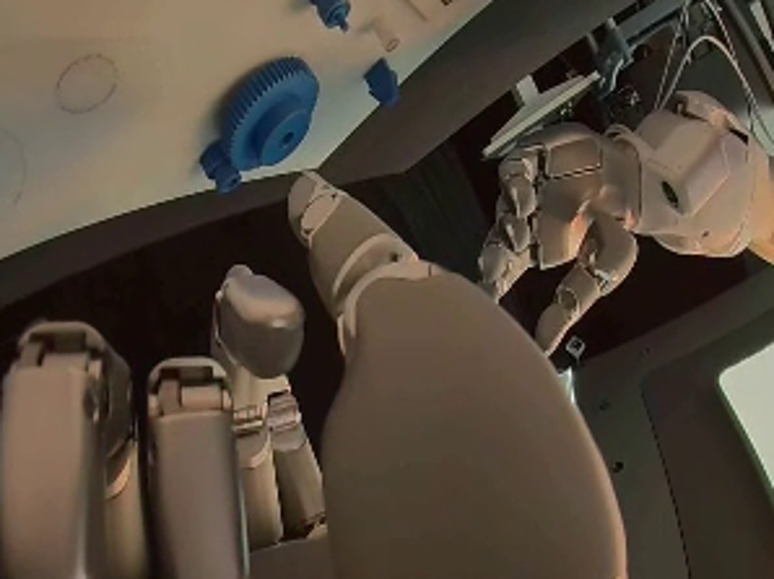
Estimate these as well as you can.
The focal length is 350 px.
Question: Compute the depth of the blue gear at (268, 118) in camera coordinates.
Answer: Maybe 17.0 cm.

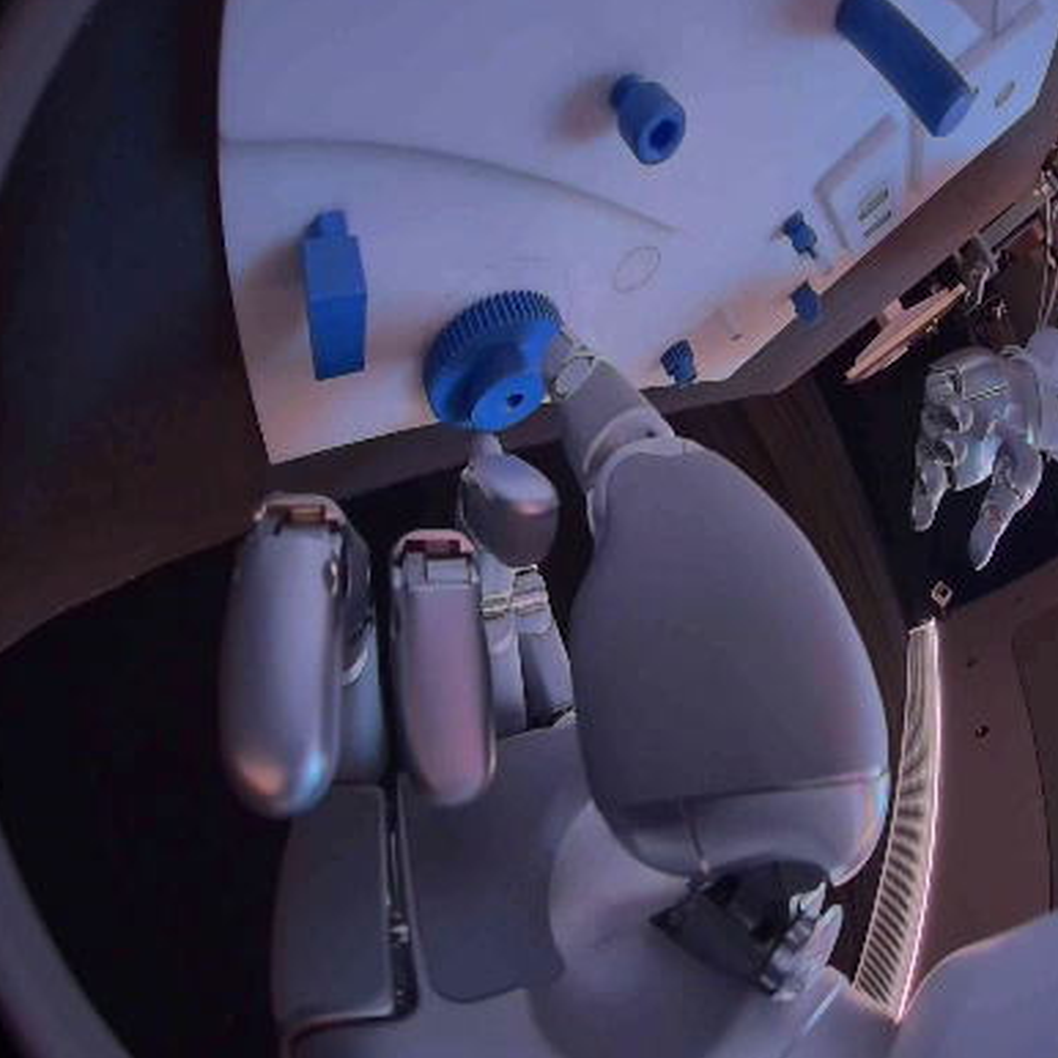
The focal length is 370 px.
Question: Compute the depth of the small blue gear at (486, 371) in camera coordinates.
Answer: Maybe 12.9 cm.

